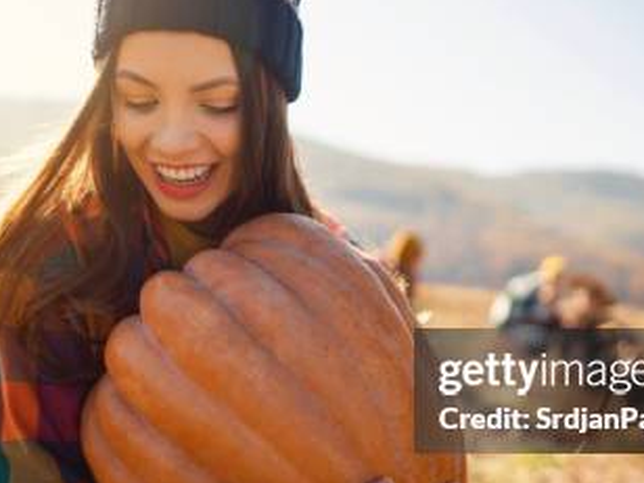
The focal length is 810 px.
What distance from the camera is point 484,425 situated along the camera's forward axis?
2.24 m

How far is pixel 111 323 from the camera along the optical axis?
2067 mm

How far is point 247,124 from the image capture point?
214 centimetres

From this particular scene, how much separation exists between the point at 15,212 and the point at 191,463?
916mm

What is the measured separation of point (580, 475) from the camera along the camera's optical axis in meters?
5.44

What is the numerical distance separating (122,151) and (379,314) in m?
0.96

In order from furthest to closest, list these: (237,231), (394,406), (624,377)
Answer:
(624,377)
(237,231)
(394,406)

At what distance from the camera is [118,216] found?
225 cm

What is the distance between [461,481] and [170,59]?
1220 mm

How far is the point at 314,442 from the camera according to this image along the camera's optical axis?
164 cm

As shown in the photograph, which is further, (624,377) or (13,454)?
(624,377)

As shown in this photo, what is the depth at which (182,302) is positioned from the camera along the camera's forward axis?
5.77 feet

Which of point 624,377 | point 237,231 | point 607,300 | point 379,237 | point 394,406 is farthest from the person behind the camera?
point 607,300

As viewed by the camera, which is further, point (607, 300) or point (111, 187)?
point (607, 300)

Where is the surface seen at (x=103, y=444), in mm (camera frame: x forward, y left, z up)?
(1793, 491, -455)

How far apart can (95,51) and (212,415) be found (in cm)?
107

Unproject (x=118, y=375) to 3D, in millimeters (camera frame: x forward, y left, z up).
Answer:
(1795, 458, -300)

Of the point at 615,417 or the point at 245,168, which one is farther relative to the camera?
the point at 615,417

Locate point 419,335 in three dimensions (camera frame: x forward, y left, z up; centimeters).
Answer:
(198, -24, -23)

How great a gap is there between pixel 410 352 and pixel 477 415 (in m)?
0.61

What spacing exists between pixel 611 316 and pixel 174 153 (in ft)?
25.7

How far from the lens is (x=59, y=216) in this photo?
2.17 meters

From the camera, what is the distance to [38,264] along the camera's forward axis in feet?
6.69
